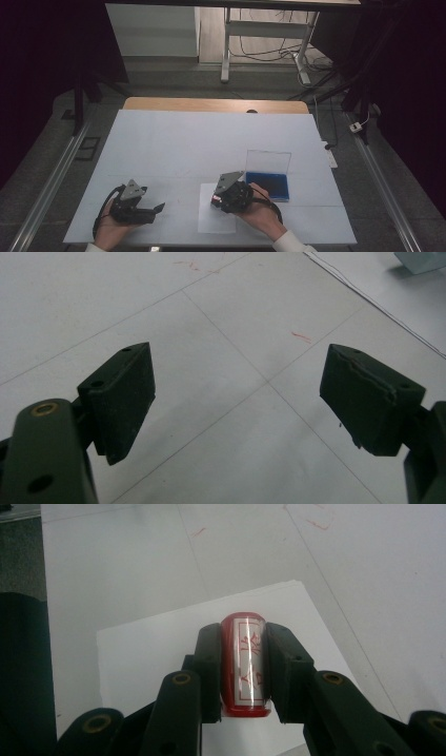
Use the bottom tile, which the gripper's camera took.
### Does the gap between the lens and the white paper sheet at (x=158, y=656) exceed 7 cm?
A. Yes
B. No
A

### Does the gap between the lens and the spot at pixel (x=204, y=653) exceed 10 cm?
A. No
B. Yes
A

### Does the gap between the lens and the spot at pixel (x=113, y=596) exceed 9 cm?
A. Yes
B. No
A

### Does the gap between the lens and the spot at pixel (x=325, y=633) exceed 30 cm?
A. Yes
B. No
B

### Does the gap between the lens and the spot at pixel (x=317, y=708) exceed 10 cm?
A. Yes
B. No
B

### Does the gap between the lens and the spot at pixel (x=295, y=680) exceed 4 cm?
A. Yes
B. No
A

